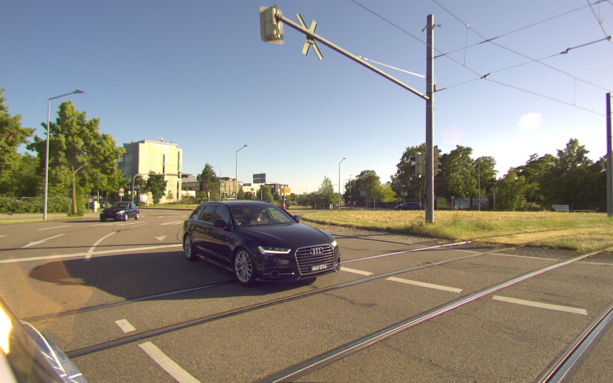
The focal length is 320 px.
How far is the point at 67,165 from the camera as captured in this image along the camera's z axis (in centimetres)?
3093

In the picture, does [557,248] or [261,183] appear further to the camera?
[261,183]

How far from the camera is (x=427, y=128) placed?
12857 mm

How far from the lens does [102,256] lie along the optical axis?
9.61m

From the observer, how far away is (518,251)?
913 cm

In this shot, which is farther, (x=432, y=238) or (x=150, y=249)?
(x=432, y=238)

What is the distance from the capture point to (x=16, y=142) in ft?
68.6

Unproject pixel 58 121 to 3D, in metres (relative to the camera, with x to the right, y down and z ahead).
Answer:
(-22.37, -6.20, 29.36)

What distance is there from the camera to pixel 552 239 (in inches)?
469

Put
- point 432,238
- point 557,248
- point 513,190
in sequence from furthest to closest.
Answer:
1. point 513,190
2. point 432,238
3. point 557,248

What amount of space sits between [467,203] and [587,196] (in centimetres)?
2685

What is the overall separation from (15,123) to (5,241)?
1023cm

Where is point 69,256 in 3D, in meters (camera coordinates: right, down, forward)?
(-7.10, 1.95, 9.72)

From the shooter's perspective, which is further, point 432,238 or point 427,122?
point 427,122

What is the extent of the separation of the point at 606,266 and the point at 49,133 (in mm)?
33596

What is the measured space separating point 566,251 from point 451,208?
217 feet

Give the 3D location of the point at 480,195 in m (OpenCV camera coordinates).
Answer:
(44.75, 1.30, 79.97)

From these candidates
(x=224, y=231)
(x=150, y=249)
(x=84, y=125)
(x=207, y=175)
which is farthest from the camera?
(x=207, y=175)

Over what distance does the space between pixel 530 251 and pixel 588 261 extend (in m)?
1.62

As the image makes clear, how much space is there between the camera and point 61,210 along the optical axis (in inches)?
1613

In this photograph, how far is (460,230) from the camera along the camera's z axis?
41.2 feet

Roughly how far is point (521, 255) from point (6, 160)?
29.8 meters

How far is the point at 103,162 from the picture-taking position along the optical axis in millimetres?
31881
